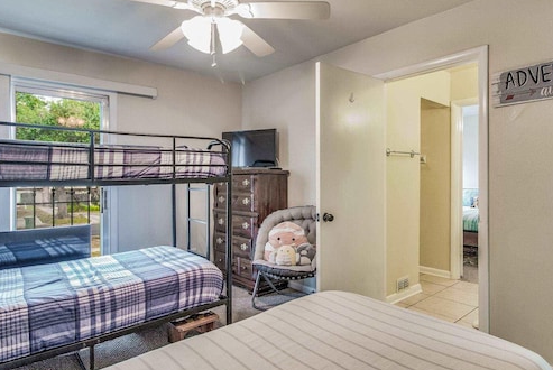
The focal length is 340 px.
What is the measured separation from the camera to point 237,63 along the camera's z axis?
375 cm

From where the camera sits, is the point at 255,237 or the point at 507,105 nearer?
the point at 507,105

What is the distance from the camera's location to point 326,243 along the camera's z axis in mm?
2583

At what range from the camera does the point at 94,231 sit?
3467 mm

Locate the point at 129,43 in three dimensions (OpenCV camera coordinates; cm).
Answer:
(-135, -130, 318)

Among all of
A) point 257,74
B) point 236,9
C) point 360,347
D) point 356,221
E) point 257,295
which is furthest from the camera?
point 257,74

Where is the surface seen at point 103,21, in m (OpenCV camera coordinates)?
(-1.37, -1.29, 2.75)

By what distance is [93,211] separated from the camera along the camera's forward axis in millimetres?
3475

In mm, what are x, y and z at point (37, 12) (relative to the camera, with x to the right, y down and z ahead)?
(-1785, -1282, 2594)

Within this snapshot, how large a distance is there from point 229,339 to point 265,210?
7.68 feet

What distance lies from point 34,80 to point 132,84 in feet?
2.83

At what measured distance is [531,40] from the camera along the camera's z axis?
2.20 meters

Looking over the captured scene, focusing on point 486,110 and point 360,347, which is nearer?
point 360,347

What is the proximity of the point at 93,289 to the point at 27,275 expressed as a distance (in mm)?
677

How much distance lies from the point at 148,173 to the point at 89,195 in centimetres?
175

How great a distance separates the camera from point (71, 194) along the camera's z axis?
3365 mm

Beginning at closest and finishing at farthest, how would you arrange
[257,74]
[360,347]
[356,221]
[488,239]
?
[360,347] < [488,239] < [356,221] < [257,74]

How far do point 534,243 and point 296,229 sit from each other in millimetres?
1815

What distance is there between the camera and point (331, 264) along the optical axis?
8.55ft

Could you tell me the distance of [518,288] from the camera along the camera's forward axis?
2.25 meters

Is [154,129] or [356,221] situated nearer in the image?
[356,221]

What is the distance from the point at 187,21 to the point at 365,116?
5.12 ft

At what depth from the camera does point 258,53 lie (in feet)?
8.01
